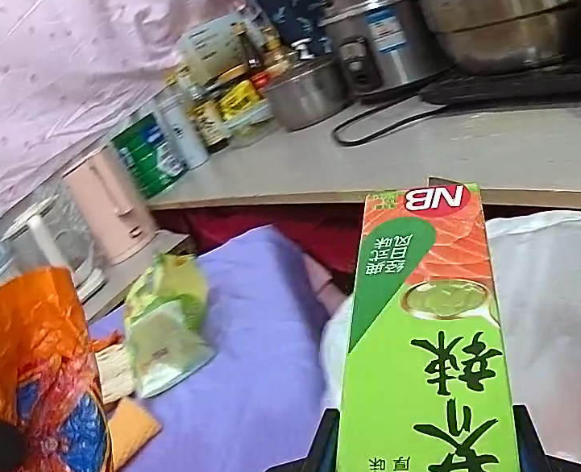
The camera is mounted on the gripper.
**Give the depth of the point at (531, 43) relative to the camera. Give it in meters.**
approximately 0.533 m

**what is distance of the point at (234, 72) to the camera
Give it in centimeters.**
approximately 134.8 cm

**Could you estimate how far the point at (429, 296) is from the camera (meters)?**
approximately 0.124 m

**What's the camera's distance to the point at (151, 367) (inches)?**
approximately 18.0 in

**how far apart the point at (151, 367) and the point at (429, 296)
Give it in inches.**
approximately 15.3 in

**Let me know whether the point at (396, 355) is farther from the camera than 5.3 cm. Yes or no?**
yes

